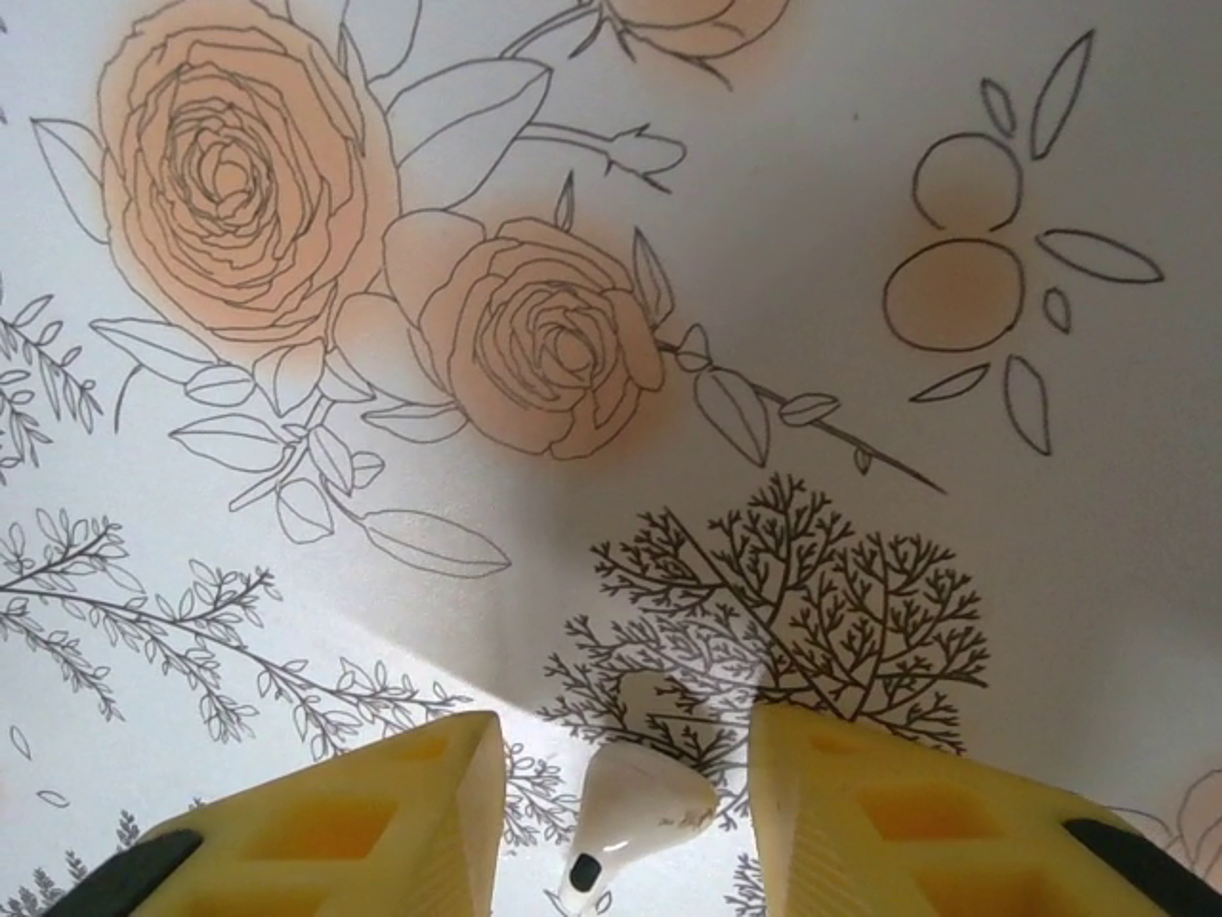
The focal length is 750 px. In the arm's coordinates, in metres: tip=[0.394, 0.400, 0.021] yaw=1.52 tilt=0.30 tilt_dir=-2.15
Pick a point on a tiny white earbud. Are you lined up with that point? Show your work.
Tiny white earbud: at (646, 803)
Spot straight below the gripper: (626, 742)
Error right in the image ≈ 0.004 m
Error up in the image ≈ -0.003 m
Image right, in the arm's axes = (cos(yaw), sin(yaw)) = (cos(1.52), sin(1.52)) = (0.051, 0.999)
Image up, in the arm's axes = (-sin(yaw), cos(yaw)) = (-0.999, 0.051)
Move = error right × image right + error up × image up = 0.004 × (0.051, 0.999) + (-0.003) × (-0.999, 0.051) = (0.003, 0.004) m
New position = tip + move = (0.394, 0.400) + (0.003, 0.004) = (0.397, 0.404) m
Distance to move = √(0.003² + 0.004²) = 0.005 m
Lined up (within 0.02 m)? 0.005 < 0.02, so yes
